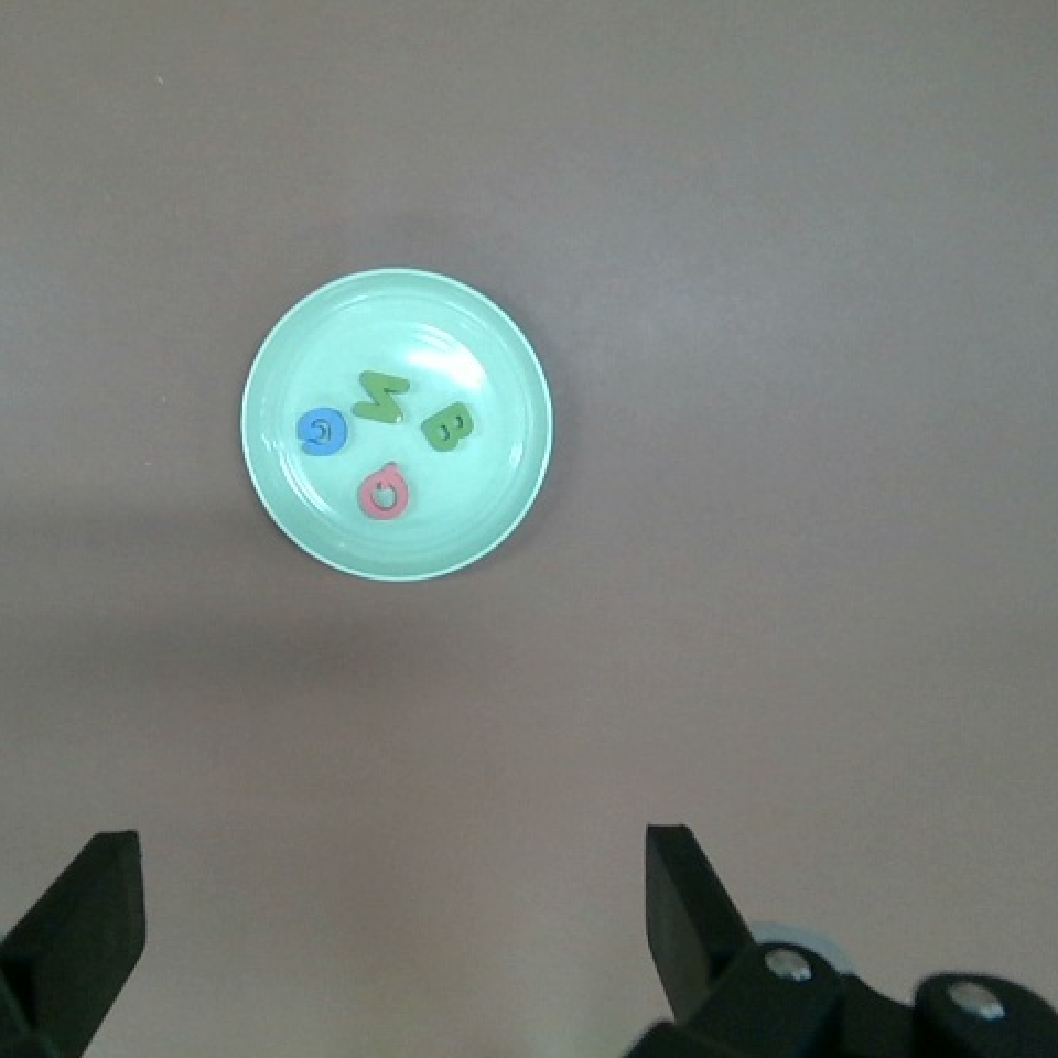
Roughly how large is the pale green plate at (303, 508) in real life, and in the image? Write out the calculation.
True span ≈ 20.0 cm
Edge pixels: (241, 425), (552, 425)
Span in pixels = 552 − 241 = 311 px
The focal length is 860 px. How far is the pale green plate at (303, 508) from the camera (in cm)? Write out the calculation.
Distance from the camera = focal length × true span ÷ span in pixels = 860 × 20.0 ÷ 311 = 55.3 cm
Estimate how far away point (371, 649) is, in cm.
59.3
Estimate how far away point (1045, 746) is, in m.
0.596
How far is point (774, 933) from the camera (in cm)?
62.0
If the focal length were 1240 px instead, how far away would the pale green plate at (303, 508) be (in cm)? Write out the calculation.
Distance from the camera = focal length × true span ÷ span in pixels = 1240 × 20.0 ÷ 311 = 79.7 cm
